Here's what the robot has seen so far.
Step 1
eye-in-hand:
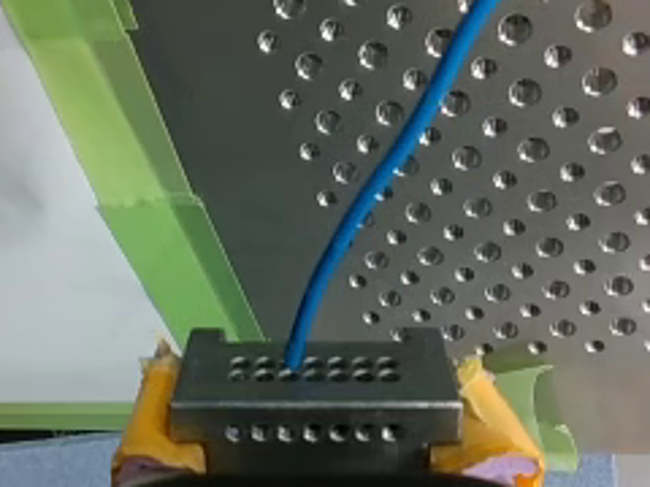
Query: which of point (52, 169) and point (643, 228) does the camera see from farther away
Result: Point (52, 169).
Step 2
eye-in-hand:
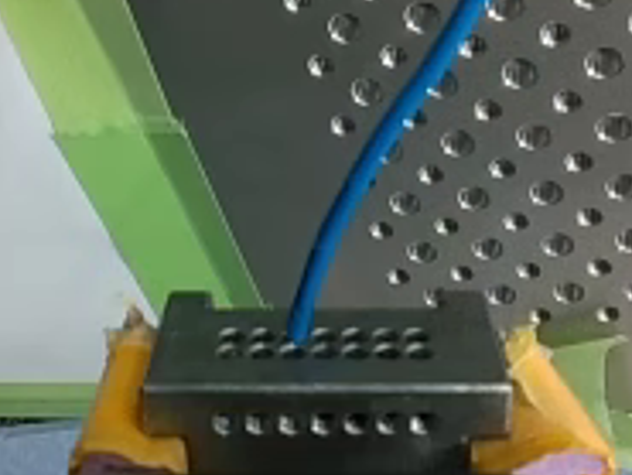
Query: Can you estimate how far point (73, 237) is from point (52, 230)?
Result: 0.7 cm.
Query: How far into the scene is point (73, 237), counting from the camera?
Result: 35.1 cm.
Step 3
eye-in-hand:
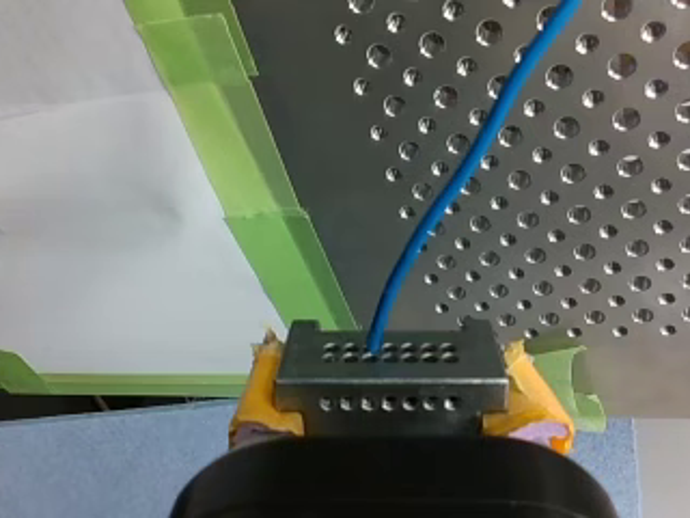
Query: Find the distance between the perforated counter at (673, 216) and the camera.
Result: 24.9 cm.
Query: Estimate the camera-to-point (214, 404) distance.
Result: 45.7 cm.
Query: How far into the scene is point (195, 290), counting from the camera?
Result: 37.1 cm.
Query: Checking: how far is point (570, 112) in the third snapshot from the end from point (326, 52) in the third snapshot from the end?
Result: 7.4 cm.
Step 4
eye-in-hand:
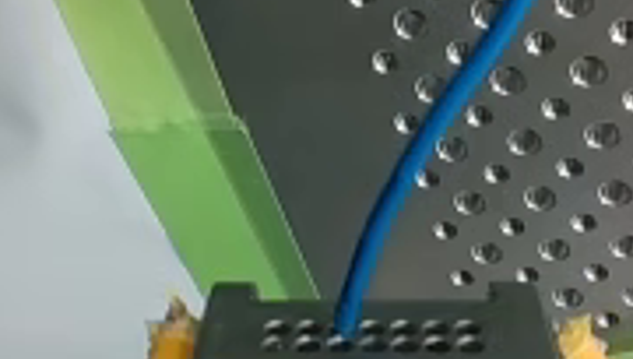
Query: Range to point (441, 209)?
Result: 30.6 cm.
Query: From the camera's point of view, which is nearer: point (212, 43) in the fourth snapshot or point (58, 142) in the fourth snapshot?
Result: Point (212, 43) in the fourth snapshot.
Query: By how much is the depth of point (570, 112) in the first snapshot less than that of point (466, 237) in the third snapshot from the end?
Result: 6.1 cm.
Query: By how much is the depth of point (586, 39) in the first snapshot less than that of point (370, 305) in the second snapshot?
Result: 11.0 cm.
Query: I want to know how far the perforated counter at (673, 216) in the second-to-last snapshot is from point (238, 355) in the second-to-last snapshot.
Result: 26.2 cm.
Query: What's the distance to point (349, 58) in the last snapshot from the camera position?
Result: 27.8 cm.
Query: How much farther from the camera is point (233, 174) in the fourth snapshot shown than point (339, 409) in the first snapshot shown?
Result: 21.3 cm.
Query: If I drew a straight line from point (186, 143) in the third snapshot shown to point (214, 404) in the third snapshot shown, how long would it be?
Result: 22.4 cm.
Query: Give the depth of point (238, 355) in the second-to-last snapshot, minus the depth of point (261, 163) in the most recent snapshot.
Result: 9.2 cm.
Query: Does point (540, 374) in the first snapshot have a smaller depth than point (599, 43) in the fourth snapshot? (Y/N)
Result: N.
